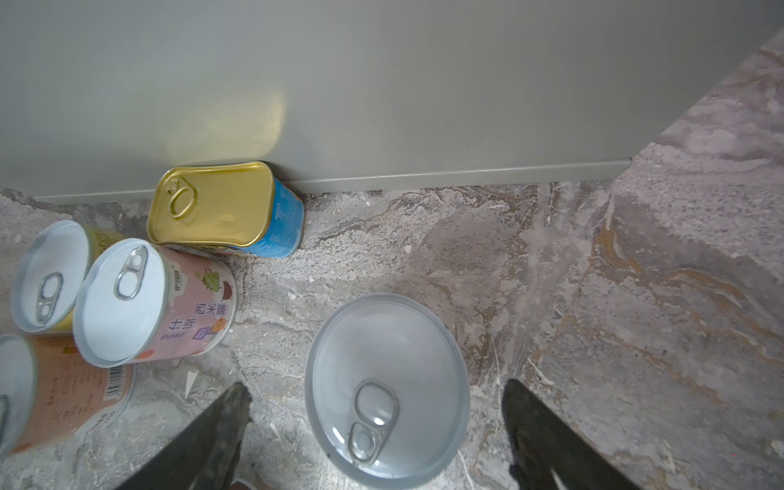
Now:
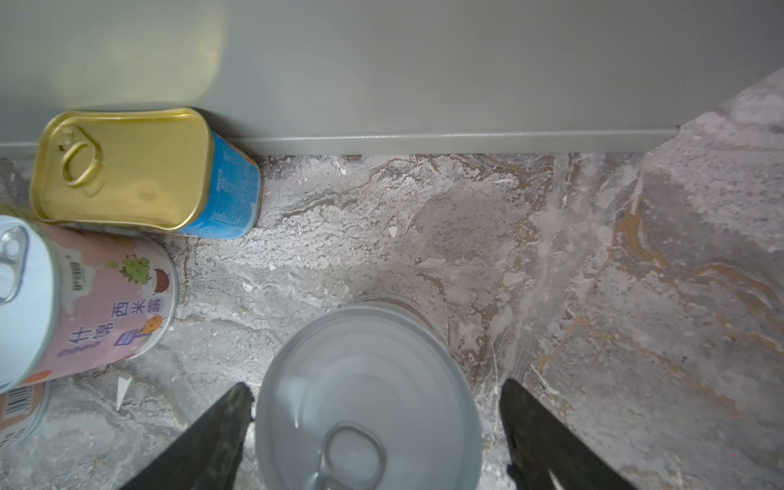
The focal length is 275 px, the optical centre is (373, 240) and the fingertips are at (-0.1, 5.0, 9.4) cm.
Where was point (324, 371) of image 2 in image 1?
[352, 346]
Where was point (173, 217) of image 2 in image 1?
[244, 238]
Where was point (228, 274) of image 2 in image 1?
[277, 286]
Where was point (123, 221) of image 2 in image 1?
[209, 241]
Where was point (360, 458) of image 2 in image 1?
[380, 406]
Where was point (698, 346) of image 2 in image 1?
[676, 341]
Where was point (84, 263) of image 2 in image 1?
[181, 272]
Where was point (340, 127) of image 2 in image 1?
[365, 170]
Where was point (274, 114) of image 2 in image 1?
[317, 163]
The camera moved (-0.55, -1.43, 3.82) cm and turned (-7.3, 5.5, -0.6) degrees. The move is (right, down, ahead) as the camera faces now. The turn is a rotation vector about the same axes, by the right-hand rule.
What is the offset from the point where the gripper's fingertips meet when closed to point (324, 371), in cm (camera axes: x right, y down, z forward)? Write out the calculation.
In image 1: (352, 346)
Lens distortion: small
Corrected for the turn = (352, 346) rotated by (7.3, -5.5, 0.6) degrees = (326, 308)
Disparity in y = 308 - 371 = -63 px
Pixels from centre = 308 - 240 = 68 px
Depth = (focal length × move down - pixels from centre × move ahead) / disparity = (275 × (-1.43) - 68 × 3.82) / (-63) = (-393.25 - 259.76) / (-63) = -653.01 / (-63) = 10.4 cm
Right of the camera ≈ -1.8 cm
Down from the camera ≈ 4.6 cm
From the fingertips = (right, down, depth) - fingertips = (-1.8, 4.6, 10.4) - (-0.1, 5.0, 9.4) = (-1.7, -0.4, 1.0) cm
Is that point where the fingertips would close? maybe
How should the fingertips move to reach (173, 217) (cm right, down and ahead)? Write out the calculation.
In image 1: (244, 238)
Lens distortion: small
Corrected for the turn = (244, 238) rotated by (7.3, -5.5, 0.6) degrees = (209, 200)
Disparity in x = 209 - 173 = 36 px
Pixels from centre = 209 - 373 = -164 px
Depth = (focal length × move right - pixels from centre × move ahead) / disparity = (275 × (-0.55) - (-164) × 3.82) / 36 = (-151.25 - (-626.48)) / 36 = 475.23 / 36 = 13.2 cm
Right of the camera = (x - centre x) × depth / focal length = (173 - 373) × 13.2 / 275 = -9.6 cm
Down from the camera = (y - centre y) × depth / focal length = (217 - 240) × 13.2 / 275 = -1.1 cm
From the fingertips = (right, down, depth) - fingertips = (-9.6, -1.1, 13.2) - (-0.1, 5.0, 9.4) = (-9.5, -6.1, 3.8) cm
Is that point where the fingertips would close? no
